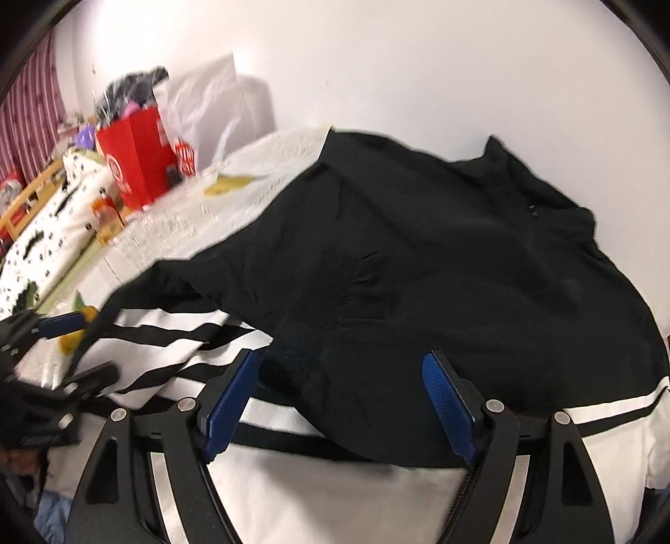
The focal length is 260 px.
line length the black chest at pixel (x=461, y=271) to the surface at (x=214, y=324):
0.193 m.
line length the surface at (x=249, y=247) to the surface at (x=428, y=137):
0.306 m.
line length the surface at (x=463, y=294) to the surface at (x=363, y=456):
0.137 m.
line length the surface at (x=182, y=217) to the surface at (x=490, y=131):
0.403 m.
